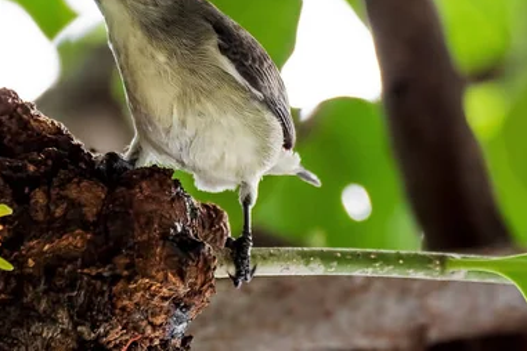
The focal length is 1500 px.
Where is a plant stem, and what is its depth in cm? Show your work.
Pixel: (357, 264)
Opposite edges: (219, 259), (506, 281)
Size in pixels = √((506 − 219)² + (281 − 259)²) = 288 px
Physical size ≈ 5.2 cm
Depth = focal length × physical size ÷ size in pixels = 1500 × 5.2 ÷ 288 = 27.1 cm
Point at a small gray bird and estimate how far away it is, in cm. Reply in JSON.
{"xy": [191, 78], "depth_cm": 32.0}
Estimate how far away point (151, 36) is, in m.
0.328
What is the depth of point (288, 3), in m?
0.368
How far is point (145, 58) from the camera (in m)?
0.324
